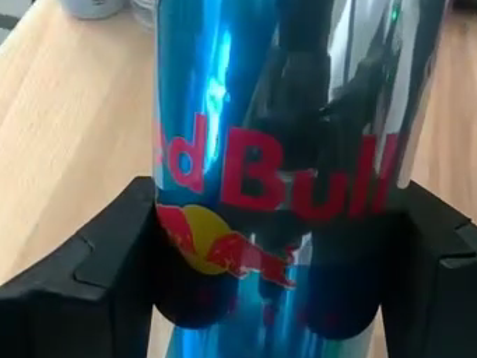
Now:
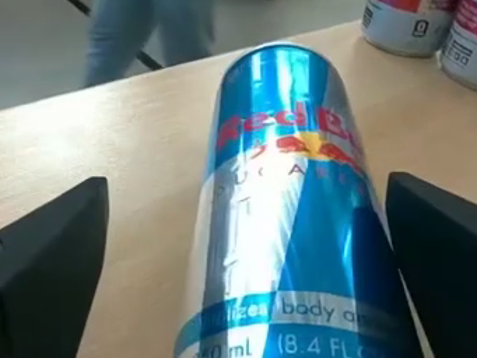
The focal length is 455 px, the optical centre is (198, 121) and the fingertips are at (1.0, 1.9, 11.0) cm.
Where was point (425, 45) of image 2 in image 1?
[111, 7]
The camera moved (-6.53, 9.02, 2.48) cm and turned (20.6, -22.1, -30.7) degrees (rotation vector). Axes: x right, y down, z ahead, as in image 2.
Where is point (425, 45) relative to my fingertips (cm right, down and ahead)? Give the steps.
Match in image 1: (111, 7)
Lens distortion: small
With the camera's turn undone = (111, 7) rotated by (-20.6, 22.1, 30.7) degrees = (309, 186)
Parallax in y = 186 − 45 = 141 px
Pixels from centre = 186 − 121 = 65 px
Depth = (focal length × move down − pixels from centre × move ahead) / parallax = (455 × 9.02 − 65 × 2.48) / 141 = (4104.1 − 161.2) / 141 = 3942.9 / 141 = 28.0 cm
Right of the camera ≈ 14.2 cm
Down from the camera ≈ -4.7 cm
Offset = (right, down, depth) − fingertips = (14.2, -4.7, 28.0) − (1.0, 1.9, 11.0) = (13.2, -6.6, 17.0) cm
Between the fingers? no
